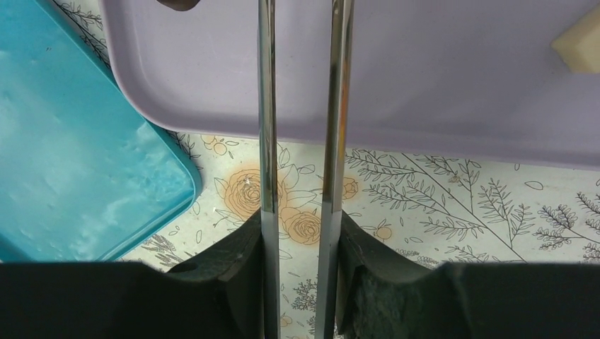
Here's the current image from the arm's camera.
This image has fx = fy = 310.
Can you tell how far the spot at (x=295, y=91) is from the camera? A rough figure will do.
164 mm
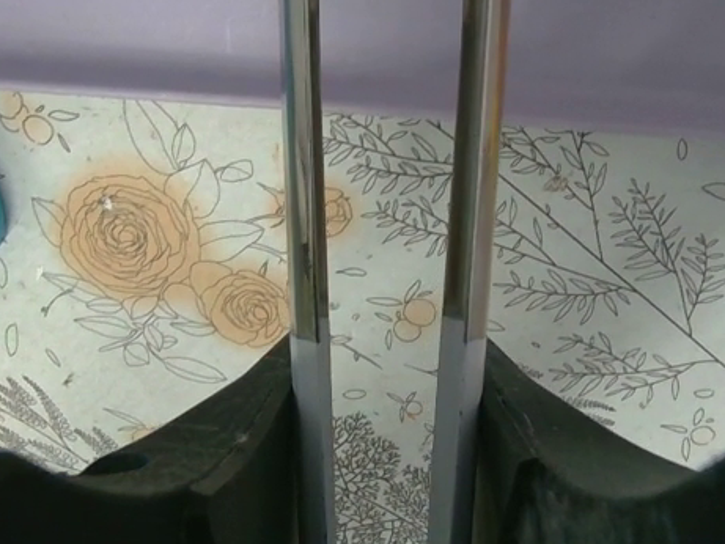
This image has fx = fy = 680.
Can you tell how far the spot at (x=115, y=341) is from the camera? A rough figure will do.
219 mm
